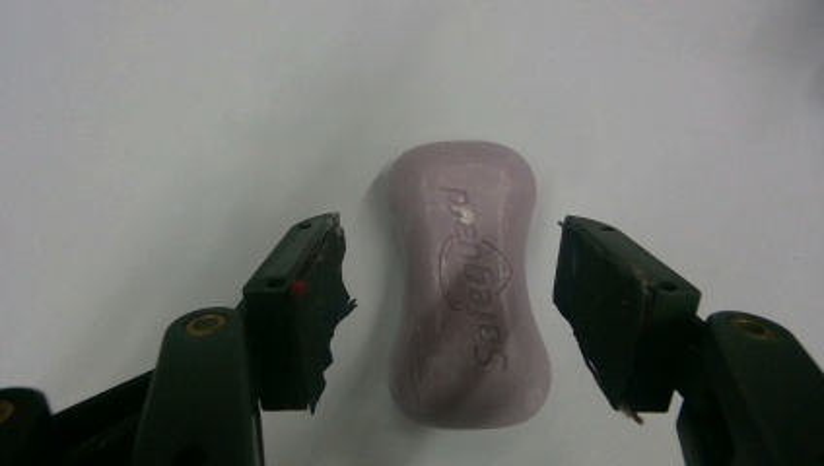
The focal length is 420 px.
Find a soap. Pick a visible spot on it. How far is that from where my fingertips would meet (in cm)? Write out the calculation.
Where the fingertips would meet: pixel (448, 261), depth ≈ 11.4 cm
Soap: pixel (471, 358), depth ≈ 12.3 cm
Ahead = object depth - fingertip depth = 12.3 - 11.4 = 0.9 cm
Right of the fingertips ≈ 0.8 cm
Down from the fingertips ≈ 2.9 cm
Straight-line distance = sqrt(ahead^2 + right^2 + down^2) = sqrt(0.9^2 + 0.8^2 + 2.9^2) = 3.1 cm
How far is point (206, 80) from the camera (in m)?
0.176
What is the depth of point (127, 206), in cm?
16.7
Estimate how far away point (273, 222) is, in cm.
16.5
